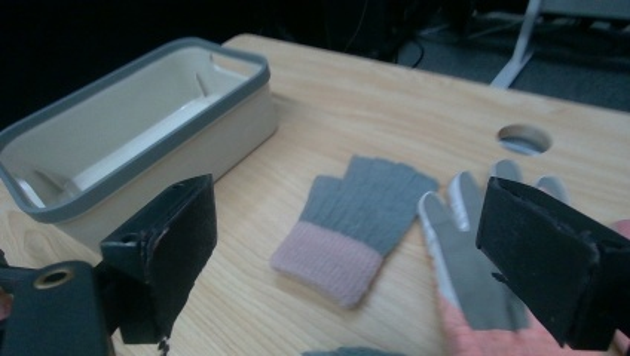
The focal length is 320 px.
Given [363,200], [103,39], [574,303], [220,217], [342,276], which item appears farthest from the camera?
[103,39]

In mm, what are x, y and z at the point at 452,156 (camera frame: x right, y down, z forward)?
(145, -22, 339)

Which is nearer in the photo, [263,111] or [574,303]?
[574,303]

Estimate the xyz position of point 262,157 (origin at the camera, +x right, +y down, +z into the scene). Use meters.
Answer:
(-0.062, -0.023, 0.385)

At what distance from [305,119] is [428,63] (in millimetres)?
1380

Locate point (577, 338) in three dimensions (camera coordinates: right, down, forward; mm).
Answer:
(52, 32, 63)

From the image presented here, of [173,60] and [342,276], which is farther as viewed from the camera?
[173,60]

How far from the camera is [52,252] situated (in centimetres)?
33.3

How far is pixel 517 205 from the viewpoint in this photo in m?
0.08

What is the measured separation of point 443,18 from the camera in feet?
5.96

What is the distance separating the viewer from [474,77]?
4.717 feet

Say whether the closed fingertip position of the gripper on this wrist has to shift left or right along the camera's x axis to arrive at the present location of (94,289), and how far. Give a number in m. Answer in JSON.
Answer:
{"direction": "left", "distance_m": 0.047}

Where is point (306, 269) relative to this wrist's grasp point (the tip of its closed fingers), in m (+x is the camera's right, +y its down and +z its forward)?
(-0.015, 0.066, 0.142)

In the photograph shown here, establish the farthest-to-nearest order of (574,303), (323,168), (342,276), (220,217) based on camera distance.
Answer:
(323,168) → (220,217) → (342,276) → (574,303)

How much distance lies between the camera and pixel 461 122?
37.4 centimetres

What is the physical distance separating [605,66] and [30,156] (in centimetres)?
188.1

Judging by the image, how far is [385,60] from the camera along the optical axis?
63.57 inches

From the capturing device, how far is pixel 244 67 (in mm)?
401

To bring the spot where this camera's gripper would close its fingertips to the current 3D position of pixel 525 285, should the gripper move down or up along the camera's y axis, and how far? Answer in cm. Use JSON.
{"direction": "down", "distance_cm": 1.9}

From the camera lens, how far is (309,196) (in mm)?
325

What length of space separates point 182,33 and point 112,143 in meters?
0.80

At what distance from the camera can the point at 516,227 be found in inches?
3.02

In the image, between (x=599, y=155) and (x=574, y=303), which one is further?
(x=599, y=155)

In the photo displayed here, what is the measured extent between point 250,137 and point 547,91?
1405 millimetres

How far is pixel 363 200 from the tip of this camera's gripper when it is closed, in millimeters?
195

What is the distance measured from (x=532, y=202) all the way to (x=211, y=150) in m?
0.31

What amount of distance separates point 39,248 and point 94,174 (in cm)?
10.7
